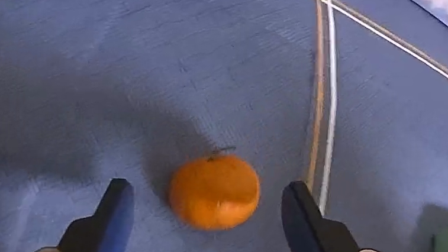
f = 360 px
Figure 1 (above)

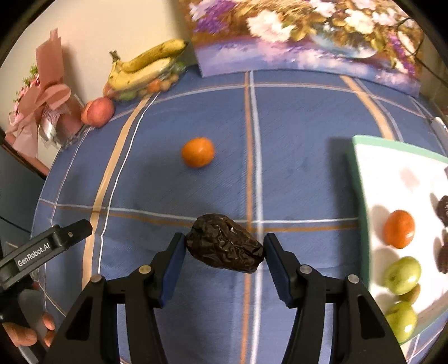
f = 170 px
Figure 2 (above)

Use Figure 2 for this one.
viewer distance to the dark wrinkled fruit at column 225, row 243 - 10.4 cm
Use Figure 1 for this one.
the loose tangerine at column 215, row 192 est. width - 3.7 cm
